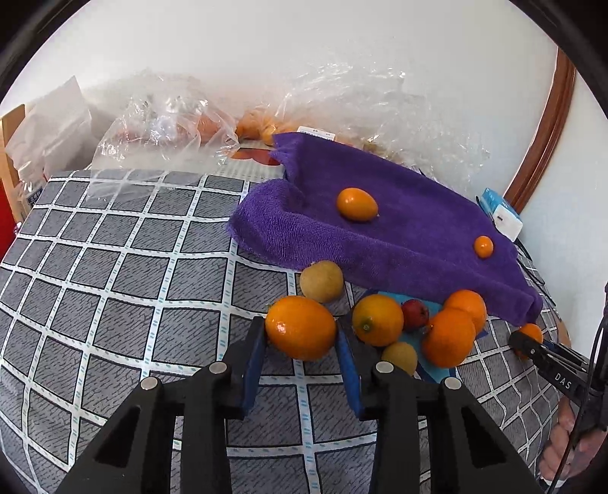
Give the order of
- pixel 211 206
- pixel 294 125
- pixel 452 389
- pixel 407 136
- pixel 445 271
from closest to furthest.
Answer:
pixel 452 389, pixel 445 271, pixel 211 206, pixel 294 125, pixel 407 136

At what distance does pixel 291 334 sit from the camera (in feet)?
0.332

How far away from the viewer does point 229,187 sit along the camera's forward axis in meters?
0.202

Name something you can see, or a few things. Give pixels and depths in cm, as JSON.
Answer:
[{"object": "small red fruit", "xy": [415, 314], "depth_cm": 14.3}, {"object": "oval kumquat", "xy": [300, 327], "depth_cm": 10.2}]

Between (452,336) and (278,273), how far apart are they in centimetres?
12.4

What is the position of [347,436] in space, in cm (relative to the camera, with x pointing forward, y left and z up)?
(9.4, -2.4, -8.9)

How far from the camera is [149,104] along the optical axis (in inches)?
7.71

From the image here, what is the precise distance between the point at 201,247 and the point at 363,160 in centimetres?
24.5

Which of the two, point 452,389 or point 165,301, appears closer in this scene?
point 452,389

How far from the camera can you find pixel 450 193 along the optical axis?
306 mm

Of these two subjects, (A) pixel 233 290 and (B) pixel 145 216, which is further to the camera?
(B) pixel 145 216

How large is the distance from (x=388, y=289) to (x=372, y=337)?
0.056 metres

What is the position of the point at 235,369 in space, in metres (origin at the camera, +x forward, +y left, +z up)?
(0.075, 0.023, -0.038)

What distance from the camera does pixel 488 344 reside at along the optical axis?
160mm

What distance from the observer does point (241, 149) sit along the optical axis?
289mm

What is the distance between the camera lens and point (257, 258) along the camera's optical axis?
0.162 metres

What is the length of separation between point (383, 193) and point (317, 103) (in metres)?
0.187

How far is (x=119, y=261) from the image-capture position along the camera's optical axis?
128 mm
